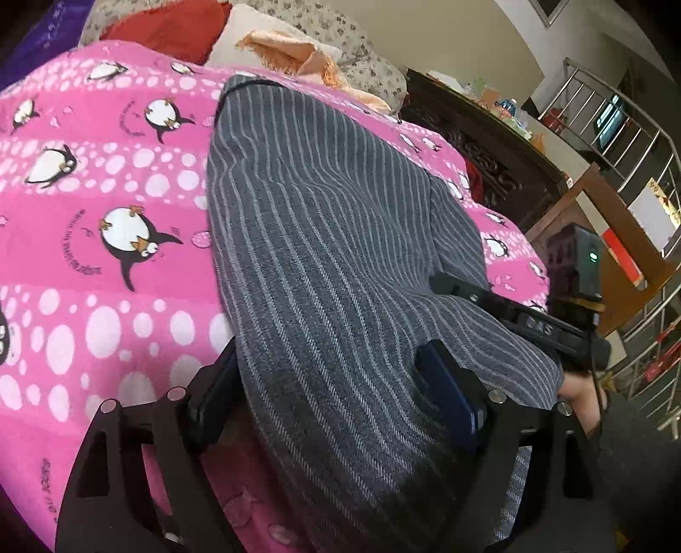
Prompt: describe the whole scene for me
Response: A grey striped garment is spread over a pink bedsheet printed with penguins and white dots, with dark gripper jaws at the bottom of the view. Another handheld device with a hand behind it reaches in from the right. Behind the bed are pillows and cloths, a dark carved wooden piece of furniture and a metal stair railing.

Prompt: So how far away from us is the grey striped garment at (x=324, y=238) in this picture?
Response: The camera is 0.121 m from the grey striped garment at (x=324, y=238).

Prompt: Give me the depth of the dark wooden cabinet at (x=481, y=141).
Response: Roughly 0.780 m from the viewpoint.

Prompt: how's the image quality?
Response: It's clear enough to make out the main items, with wide-angle distortion and softer detail in the background.

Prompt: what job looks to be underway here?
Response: Handling or folding a garment on a bed

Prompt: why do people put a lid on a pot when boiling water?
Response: It traps heat so the water boils sooner.

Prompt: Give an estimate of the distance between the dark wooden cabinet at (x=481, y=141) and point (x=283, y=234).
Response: Best guess: 1.003 m.

